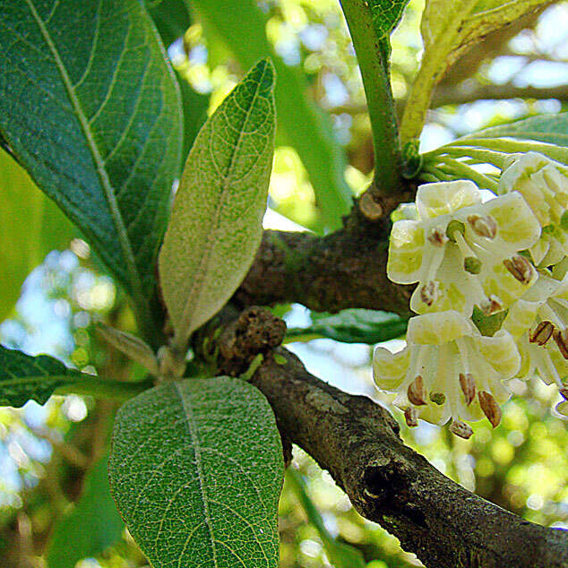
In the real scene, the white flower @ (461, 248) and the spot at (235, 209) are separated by 41 mm, point to point.
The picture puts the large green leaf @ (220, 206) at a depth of 163 mm.
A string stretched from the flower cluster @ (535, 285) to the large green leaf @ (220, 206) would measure 51 mm.
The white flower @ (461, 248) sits 135 mm from the camera.
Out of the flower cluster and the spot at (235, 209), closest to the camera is the flower cluster.
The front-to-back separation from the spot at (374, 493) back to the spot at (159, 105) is 56 mm.
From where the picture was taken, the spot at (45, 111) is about 170 mm away.
